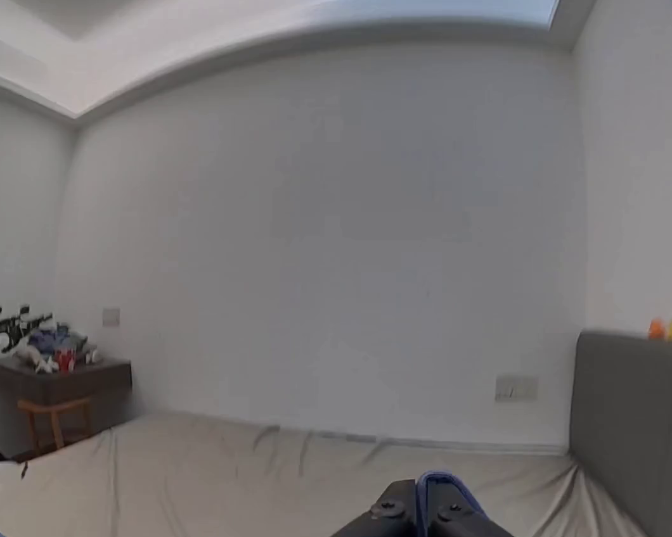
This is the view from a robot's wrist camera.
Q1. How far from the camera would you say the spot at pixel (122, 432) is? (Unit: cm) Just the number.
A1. 137.1

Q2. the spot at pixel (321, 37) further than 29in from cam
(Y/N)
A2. Y

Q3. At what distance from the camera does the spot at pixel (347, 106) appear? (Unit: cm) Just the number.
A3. 167.7

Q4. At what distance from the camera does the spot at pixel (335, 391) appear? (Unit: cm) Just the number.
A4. 148.3

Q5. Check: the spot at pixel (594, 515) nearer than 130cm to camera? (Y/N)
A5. Y

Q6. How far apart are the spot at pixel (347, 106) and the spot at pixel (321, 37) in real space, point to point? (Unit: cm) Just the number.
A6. 44.1

